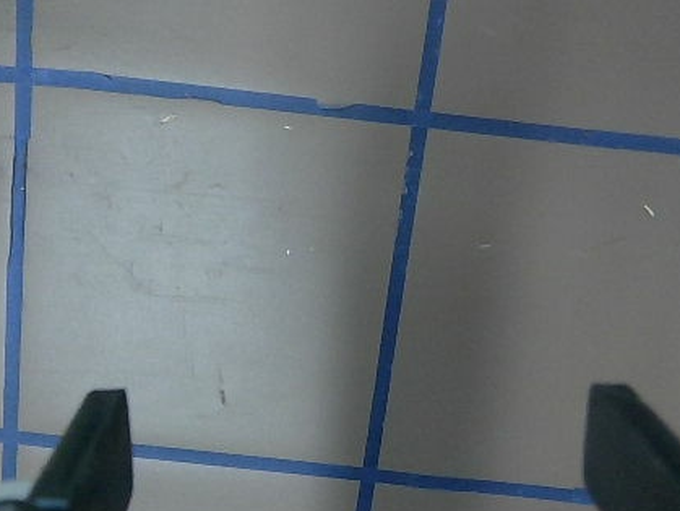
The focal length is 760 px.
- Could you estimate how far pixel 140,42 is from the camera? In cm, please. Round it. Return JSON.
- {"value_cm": 44}
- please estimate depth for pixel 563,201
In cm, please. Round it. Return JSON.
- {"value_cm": 47}
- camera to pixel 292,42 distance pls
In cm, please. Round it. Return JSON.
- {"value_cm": 44}
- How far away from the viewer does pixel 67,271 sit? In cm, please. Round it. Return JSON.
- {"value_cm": 47}
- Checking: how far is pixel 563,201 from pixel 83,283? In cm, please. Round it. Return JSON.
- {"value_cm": 30}
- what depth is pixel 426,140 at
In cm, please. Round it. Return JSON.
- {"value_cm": 46}
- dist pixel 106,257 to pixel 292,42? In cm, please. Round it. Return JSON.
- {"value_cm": 18}
